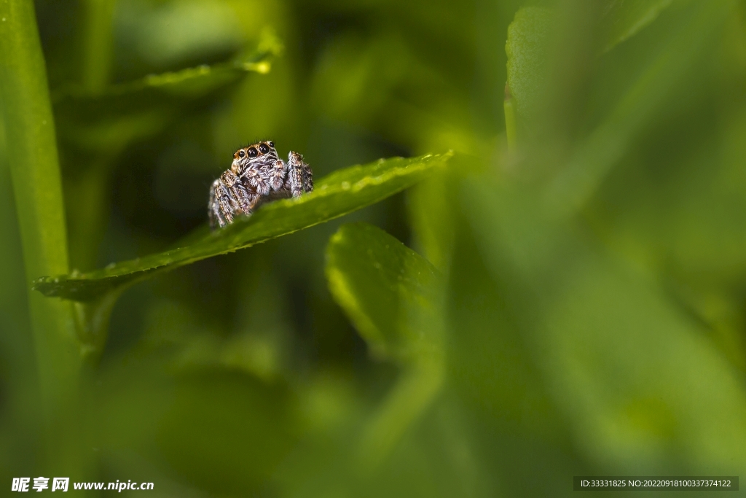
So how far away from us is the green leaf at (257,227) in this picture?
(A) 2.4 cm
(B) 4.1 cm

(B)

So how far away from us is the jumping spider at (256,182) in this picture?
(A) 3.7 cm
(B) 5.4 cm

(B)

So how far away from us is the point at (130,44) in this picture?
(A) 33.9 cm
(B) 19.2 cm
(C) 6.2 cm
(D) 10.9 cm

(C)

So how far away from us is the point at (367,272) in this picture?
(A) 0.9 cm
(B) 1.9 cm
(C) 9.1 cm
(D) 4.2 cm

(D)

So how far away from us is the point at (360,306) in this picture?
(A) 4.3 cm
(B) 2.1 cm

(A)

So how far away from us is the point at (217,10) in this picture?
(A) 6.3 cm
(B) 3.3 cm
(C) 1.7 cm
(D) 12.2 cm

(A)

